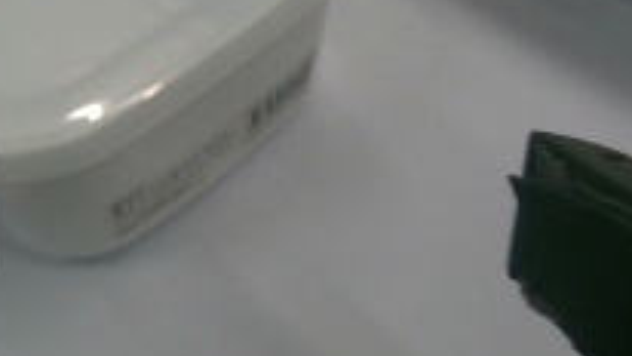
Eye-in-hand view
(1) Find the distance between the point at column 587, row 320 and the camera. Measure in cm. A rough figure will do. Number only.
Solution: 9
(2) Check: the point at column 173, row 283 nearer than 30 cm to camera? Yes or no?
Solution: yes
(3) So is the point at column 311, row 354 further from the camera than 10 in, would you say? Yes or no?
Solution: no
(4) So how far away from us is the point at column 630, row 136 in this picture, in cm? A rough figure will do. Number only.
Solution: 21
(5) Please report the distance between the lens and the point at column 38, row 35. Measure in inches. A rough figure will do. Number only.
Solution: 5
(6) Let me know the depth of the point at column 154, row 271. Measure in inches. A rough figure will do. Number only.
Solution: 7
